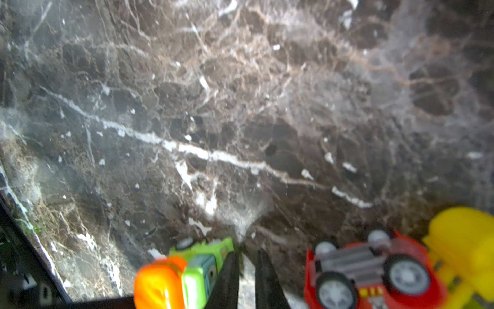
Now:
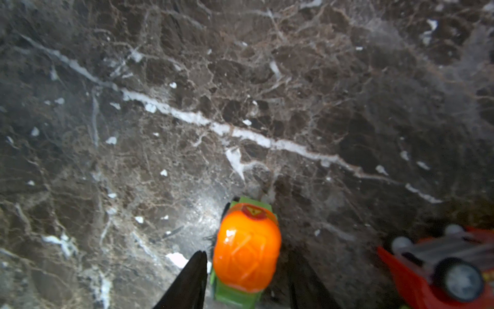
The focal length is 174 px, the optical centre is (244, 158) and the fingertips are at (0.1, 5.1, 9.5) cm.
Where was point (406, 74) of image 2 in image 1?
[326, 67]
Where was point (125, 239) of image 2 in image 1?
[121, 237]
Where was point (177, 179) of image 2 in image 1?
[146, 190]
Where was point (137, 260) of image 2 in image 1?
[130, 254]
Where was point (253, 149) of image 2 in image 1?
[195, 162]
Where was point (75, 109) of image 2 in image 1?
[77, 139]
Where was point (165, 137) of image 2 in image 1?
[134, 157]
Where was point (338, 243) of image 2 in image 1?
[272, 246]
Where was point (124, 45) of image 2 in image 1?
[97, 82]
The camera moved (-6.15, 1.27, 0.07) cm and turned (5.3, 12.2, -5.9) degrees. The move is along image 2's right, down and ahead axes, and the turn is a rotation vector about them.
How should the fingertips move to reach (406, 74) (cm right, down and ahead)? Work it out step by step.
Match in image 1: (326, 67)
Lens distortion: small
Without the rotation = (326, 67) rotated by (-5.3, -12.2, 5.9) degrees = (289, 98)
Shift in x = 289 - 406 = -117 px
Pixels from centre = 289 - 244 = 45 px
Depth = (focal length * move right - pixels from centre * move ahead) / shift = (174 * (-6.15) - 45 * 0.07) / (-117) = (-1070.1 - 3.15) / (-117) = -1073.25 / (-117) = 9.2 cm
Right of the camera: about 8.6 cm
Down from the camera: about -4.1 cm
Offset = (right, down, depth) - fingertips = (8.6, -4.1, 9.2) - (0.1, 5.1, 9.5) = (8.5, -9.2, -0.3) cm
Between the fingers? no
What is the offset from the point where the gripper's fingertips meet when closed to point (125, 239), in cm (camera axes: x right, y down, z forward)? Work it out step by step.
Match in image 1: (121, 237)
Lens distortion: small
Without the rotation = (121, 237) rotated by (-5.3, -12.2, 5.9) degrees = (34, 259)
Shift in x = 34 - 125 = -91 px
Pixels from centre = 34 - 244 = -210 px
Depth = (focal length * move right - pixels from centre * move ahead) / shift = (174 * (-6.15) - (-210) * 0.07) / (-91) = (-1070.1 - (-14.7)) / (-91) = -1055.4 / (-91) = 11.6 cm
Right of the camera: about -8.0 cm
Down from the camera: about 5.0 cm
Offset = (right, down, depth) - fingertips = (-8.0, 5.0, 11.6) - (0.1, 5.1, 9.5) = (-8.1, -0.1, 2.1) cm
Between the fingers? no
